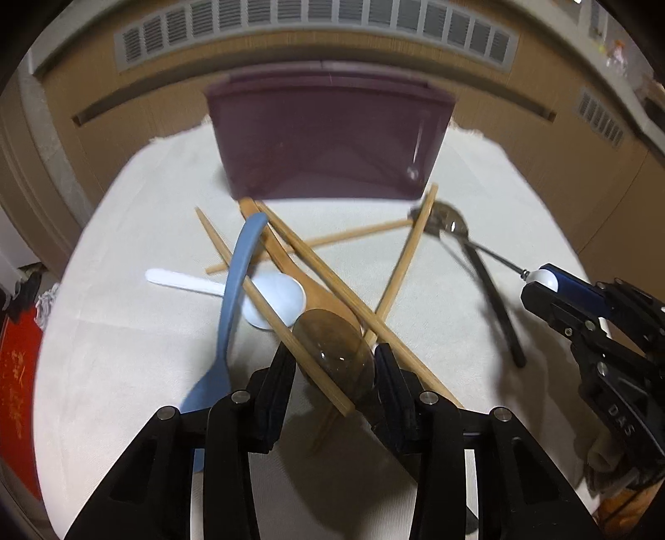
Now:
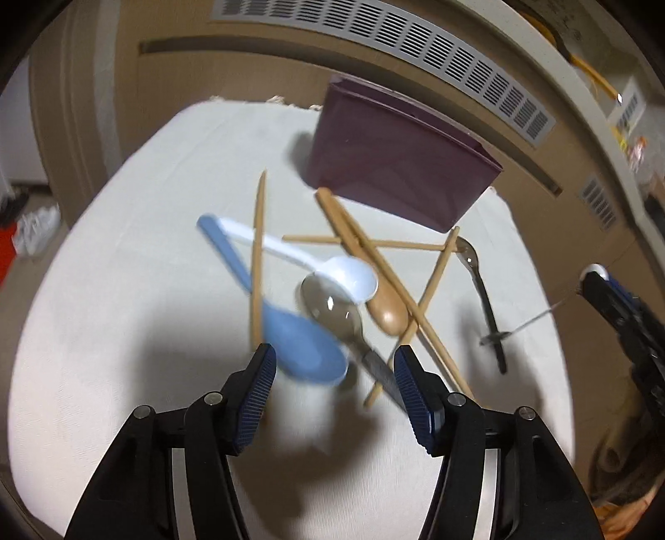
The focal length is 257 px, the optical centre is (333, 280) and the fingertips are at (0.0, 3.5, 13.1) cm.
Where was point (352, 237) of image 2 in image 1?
[281, 246]
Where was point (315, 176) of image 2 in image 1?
[240, 188]
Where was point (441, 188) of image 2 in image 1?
[396, 150]
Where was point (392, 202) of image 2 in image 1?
[343, 184]
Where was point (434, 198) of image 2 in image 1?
[391, 164]
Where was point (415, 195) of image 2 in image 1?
[372, 167]
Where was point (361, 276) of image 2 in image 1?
[287, 294]
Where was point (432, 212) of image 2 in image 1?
[394, 181]
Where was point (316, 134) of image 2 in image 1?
[219, 146]
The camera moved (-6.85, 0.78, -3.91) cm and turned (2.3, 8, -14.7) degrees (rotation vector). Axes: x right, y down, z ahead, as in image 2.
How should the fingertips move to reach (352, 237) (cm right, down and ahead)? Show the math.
Match in image 1: (281, 246)
Lens distortion: small
With the camera's turn undone = (281, 246) rotated by (-2.3, -8, 14.7) degrees = (253, 238)
Parallax in x = 253 − 352 = -99 px
Pixels from centre = 253 − 333 = -80 px
Depth = (focal length × move right − pixels from centre × move ahead) / parallax = (257 × (-6.85) − (-80) × (-3.91)) / (-99) = (-1760.45 − 312.8) / (-99) = -2073.25 / (-99) = 20.9 cm
Right of the camera = (x − centre x) × depth / focal length = (352 − 333) × 20.9 / 257 = 1.5 cm
Down from the camera = (y − centre y) × depth / focal length = (237 − 280) × 20.9 / 257 = -3.5 cm
Offset = (right, down, depth) − fingertips = (1.5, -3.5, 20.9) − (0.0, 3.5, 13.1) = (1.5, -7.0, 7.8) cm
Would the fingertips close on that exact spot? no
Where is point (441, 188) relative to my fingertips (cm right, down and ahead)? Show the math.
Match in image 1: (396, 150)
Lens distortion: too large to triangulate
Estimated depth ≈ 22.6 cm
Right of the camera ≈ 10.6 cm
Down from the camera ≈ -9.0 cm
Offset = (right, down, depth) − fingertips = (10.6, -9.0, 22.6) − (0.0, 3.5, 13.1) = (10.6, -12.5, 9.5) cm
Would the fingertips close on that exact spot? no
